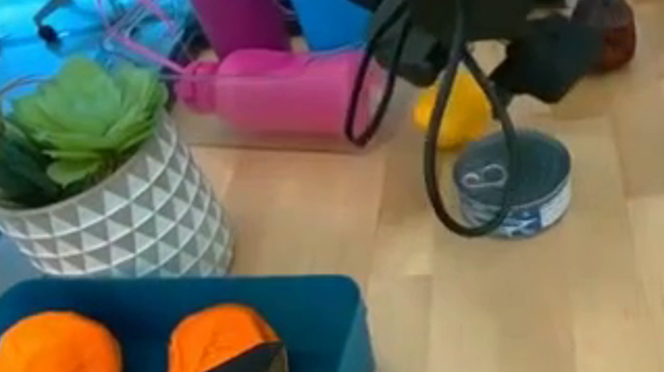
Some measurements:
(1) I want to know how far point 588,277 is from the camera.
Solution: roughly 42.9 cm
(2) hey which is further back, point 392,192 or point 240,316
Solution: point 392,192
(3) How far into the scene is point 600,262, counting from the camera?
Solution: roughly 43.5 cm
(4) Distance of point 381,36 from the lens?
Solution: roughly 44.3 cm
